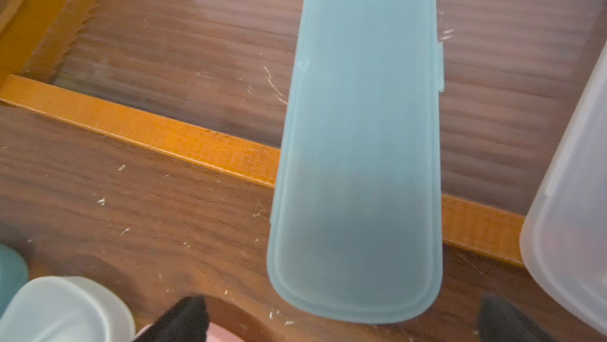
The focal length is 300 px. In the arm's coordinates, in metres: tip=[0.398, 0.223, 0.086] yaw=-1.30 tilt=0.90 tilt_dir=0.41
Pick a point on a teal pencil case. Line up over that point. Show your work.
Teal pencil case: at (356, 251)
Going straight down, the gripper lands at: (340, 309)
Offset right in the image ≈ 0.008 m
Offset up in the image ≈ 0.020 m
Image right, in the arm's axes = (cos(yaw), sin(yaw)) = (cos(-1.30), sin(-1.30)) = (0.267, -0.964)
Image up, in the arm's axes = (-sin(yaw), cos(yaw)) = (0.964, 0.267)
Move = offset right × image right + offset up × image up = 0.008 × (0.267, -0.964) + 0.020 × (0.964, 0.267) = (0.021, -0.002) m
Target = tip + move = (0.398, 0.223) + (0.021, -0.002) = (0.419, 0.221) m
Length of the move = √(0.021² + (-0.002)²) = 0.021 m
Already lined up (within 0.02 m)? 0.021 ≥ 0.02, so no
